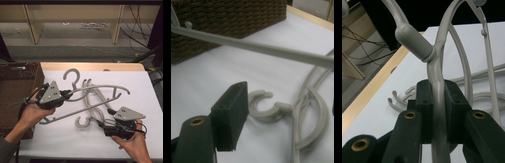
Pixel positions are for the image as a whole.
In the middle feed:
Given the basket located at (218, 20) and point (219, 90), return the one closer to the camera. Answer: point (219, 90)
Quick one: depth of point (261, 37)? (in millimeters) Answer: 427
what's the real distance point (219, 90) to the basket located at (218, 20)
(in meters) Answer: 0.175
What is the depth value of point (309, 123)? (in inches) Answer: 9.1
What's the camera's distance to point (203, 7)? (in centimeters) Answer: 33.3
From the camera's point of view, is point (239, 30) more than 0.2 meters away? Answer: yes
